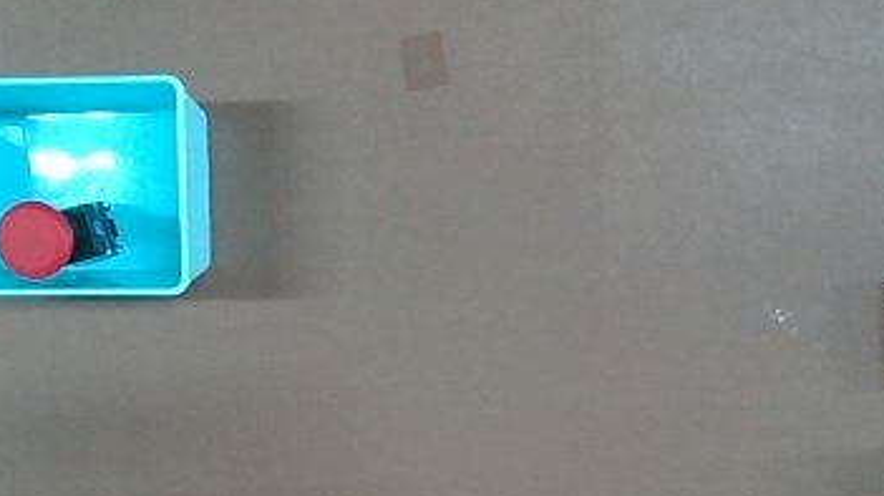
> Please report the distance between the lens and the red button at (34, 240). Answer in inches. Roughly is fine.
19 inches
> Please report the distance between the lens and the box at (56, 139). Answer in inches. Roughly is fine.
22 inches
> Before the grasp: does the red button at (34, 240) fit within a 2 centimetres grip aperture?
No
